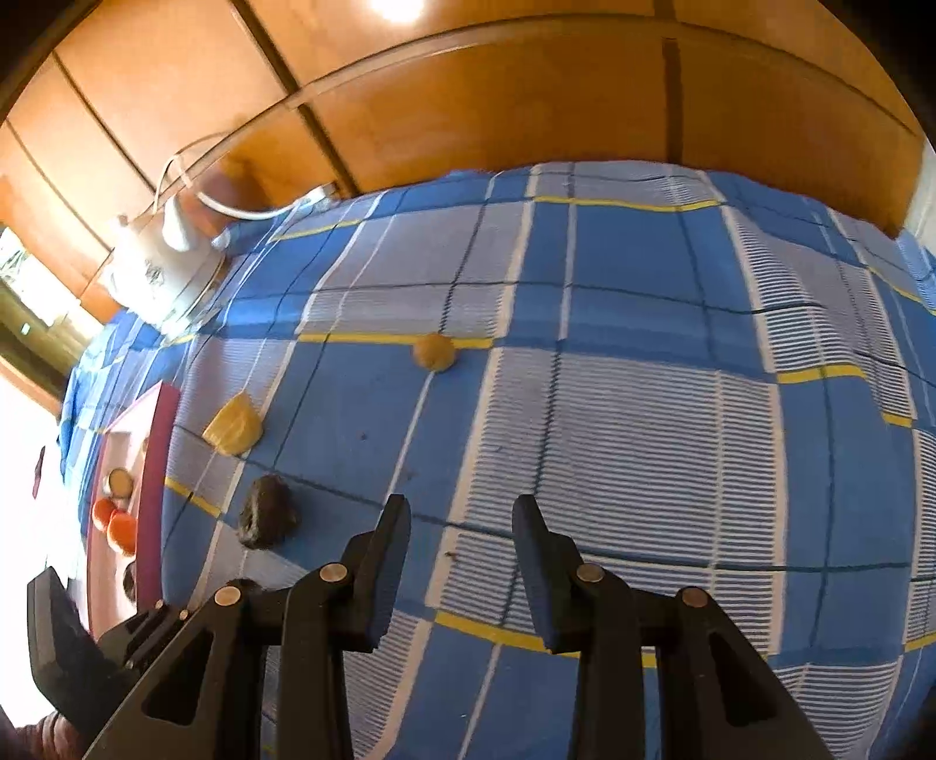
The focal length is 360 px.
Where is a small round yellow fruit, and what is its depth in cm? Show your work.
Position in the image: (433, 352)
Endpoints: (412, 352), (456, 352)
Apparent size = 456 - 412 = 44 px
Physical size ≈ 2.6 cm
Distance from the camera = focal length × physical size / apparent size = 360 × 2.6 / 44 = 21.3 cm
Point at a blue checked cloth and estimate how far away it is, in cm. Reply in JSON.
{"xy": [700, 362], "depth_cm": 17.0}
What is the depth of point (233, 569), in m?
0.193
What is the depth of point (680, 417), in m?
0.163
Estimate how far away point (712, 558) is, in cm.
12.7
